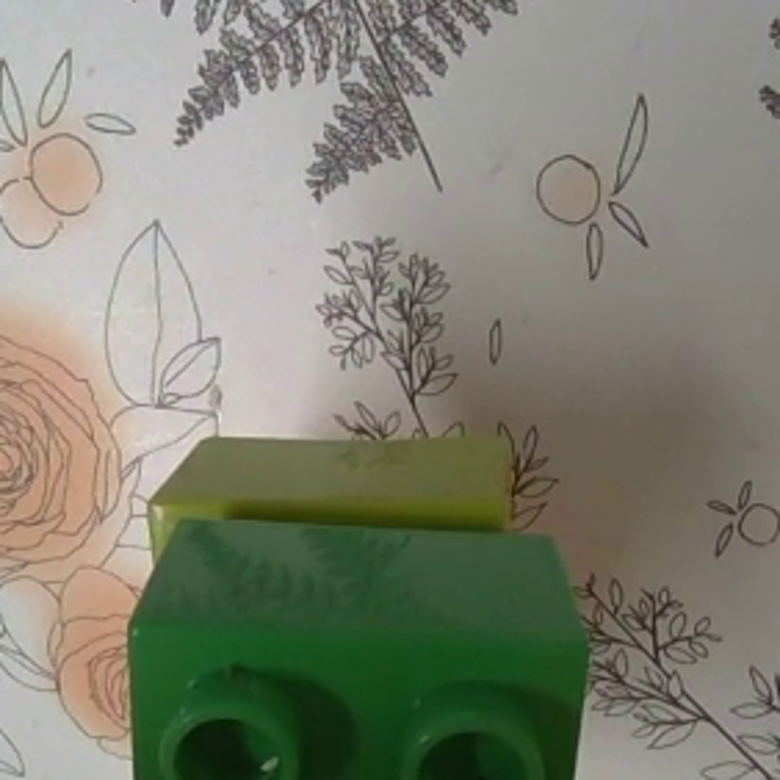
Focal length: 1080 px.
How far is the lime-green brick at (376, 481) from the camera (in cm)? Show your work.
Real size ≈ 3.3 cm
Edges: (153, 500), (511, 471)
Size in pixels = √((511 - 153)² + (500 - 471)²) = 359 px
Distance = focal length × real size / size in pixels = 1080 × 3.3 / 359 = 9.9 cm
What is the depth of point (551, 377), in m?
0.14
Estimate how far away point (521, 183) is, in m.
0.14
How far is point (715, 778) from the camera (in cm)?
16.0
